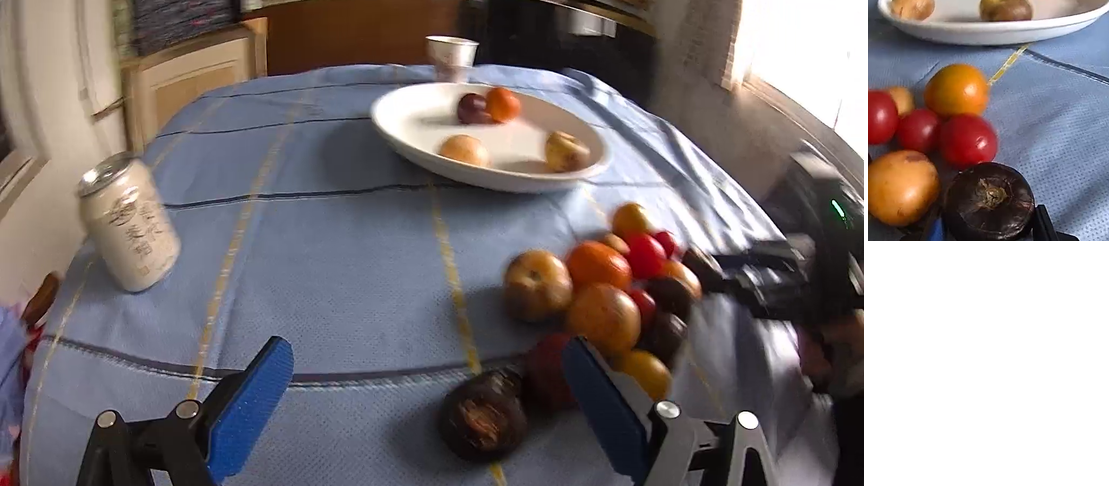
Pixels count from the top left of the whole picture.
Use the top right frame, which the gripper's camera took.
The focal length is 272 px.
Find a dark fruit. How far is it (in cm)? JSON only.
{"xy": [989, 214], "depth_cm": 10.7}
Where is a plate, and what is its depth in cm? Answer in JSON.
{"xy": [1095, 15], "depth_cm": 19.6}
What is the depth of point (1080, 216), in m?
0.13
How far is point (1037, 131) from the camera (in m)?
0.17
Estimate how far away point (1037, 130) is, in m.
0.17
